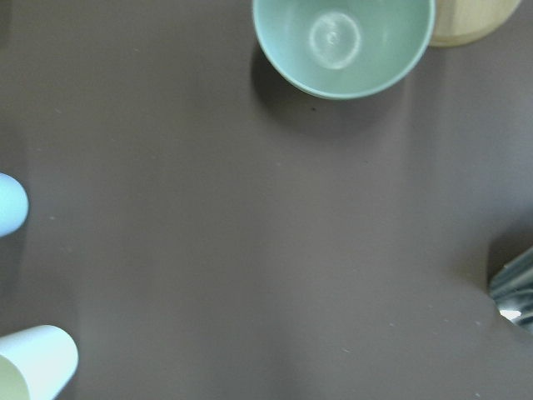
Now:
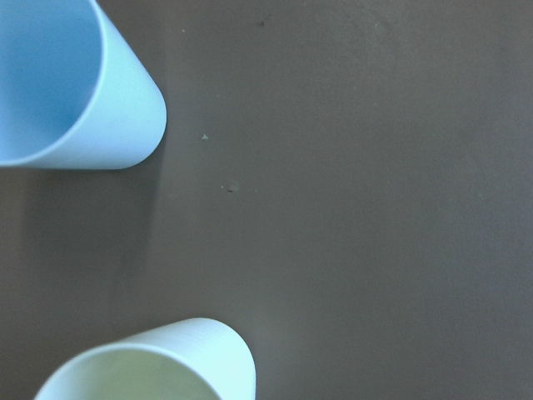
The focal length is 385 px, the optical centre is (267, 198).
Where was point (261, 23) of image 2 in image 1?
[86, 149]
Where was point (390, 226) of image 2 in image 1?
[156, 274]
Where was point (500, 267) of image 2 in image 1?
[213, 299]
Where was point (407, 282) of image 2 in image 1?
[164, 306]
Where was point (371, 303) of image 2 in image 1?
[144, 317]
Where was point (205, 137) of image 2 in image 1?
[51, 217]
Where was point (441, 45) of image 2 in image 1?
[189, 171]
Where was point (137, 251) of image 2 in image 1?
[12, 284]
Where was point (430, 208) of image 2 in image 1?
[178, 265]
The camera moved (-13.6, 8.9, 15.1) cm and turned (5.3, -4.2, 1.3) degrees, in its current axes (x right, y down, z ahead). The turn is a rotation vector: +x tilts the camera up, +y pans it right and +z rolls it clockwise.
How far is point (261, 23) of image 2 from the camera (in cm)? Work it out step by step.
Same point in image 1: (86, 149)
Lens distortion: small
Without the rotation = (86, 149) rotated by (-5.3, 4.2, -1.3) degrees = (120, 189)
Disparity in y = 189 - 23 = 166 px
Pixels from centre = 189 - 198 = -9 px
Depth = (focal length · move down - pixels from centre · move ahead) / disparity = (385 · 8.9 - (-9) · 15.1) / 166 = (3426.5 - (-135.9)) / 166 = 3562.4 / 166 = 21.5 cm
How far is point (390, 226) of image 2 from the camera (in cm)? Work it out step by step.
Same point in image 1: (156, 274)
Lens distortion: small
Without the rotation = (156, 274) rotated by (-5.3, 4.2, -1.3) degrees = (186, 312)
Disparity in x = 186 - 390 = -204 px
Pixels from centre = 186 - 267 = -81 px
Depth = (focal length · move right - pixels from centre · move ahead) / disparity = (385 · (-13.6) - (-81) · 15.1) / (-204) = (-5236 - (-1223.1)) / (-204) = -4012.9 / (-204) = 19.7 cm
